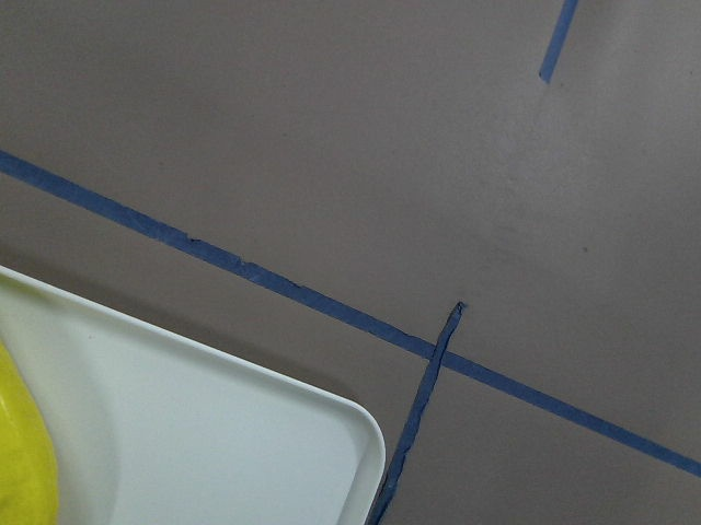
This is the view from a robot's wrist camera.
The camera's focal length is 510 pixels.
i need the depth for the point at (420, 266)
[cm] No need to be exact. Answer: The point at (420, 266) sits about 32 centimeters away.
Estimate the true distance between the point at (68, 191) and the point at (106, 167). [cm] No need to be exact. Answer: I get 2 centimeters.
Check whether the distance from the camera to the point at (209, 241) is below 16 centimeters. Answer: Nope.
